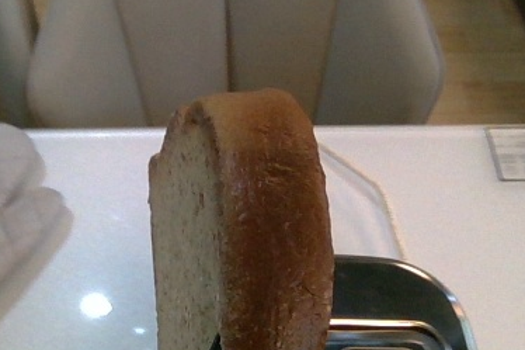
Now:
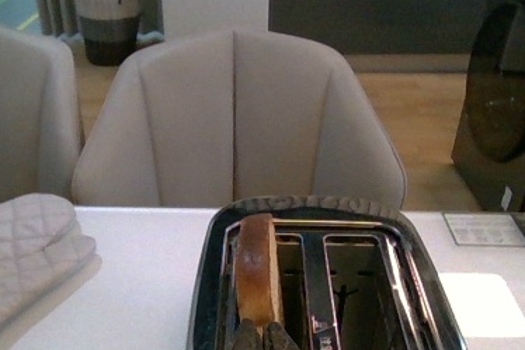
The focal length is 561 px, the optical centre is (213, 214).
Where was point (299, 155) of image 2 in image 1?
[310, 30]
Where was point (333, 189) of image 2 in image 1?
[350, 75]
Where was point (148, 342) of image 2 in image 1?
[132, 338]
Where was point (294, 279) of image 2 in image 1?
out of view
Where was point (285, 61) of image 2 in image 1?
out of view
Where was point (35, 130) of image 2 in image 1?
out of view
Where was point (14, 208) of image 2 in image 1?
out of view
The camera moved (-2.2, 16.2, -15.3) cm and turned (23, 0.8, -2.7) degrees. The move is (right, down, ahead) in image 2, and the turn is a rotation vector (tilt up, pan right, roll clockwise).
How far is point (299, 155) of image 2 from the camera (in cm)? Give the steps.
Same point in image 1: (310, 30)
Lens distortion: small
Without the rotation = (310, 30) rotated by (-23, -0.8, 2.7) degrees = (301, 266)
Disparity in y = 266 - 155 = 111 px
Pixels from centre = 266 - 214 = 52 px
Depth = (focal length * move down - pixels from centre * move ahead) / disparity = (561 * 16.2 - 52 * (-15.3)) / 111 = (9088.2 - (-795.6)) / 111 = 9883.8 / 111 = 89.0 cm
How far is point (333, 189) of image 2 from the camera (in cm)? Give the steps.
Same point in image 1: (350, 75)
Lens distortion: small
Without the rotation = (350, 75) rotated by (-23, -0.8, 2.7) degrees = (341, 310)
Disparity in y = 310 - 189 = 121 px
Pixels from centre = 310 - 214 = 96 px
Depth = (focal length * move down - pixels from centre * move ahead) / disparity = (561 * 16.2 - 96 * (-15.3)) / 121 = (9088.2 - (-1468.8)) / 121 = 10557 / 121 = 87.2 cm
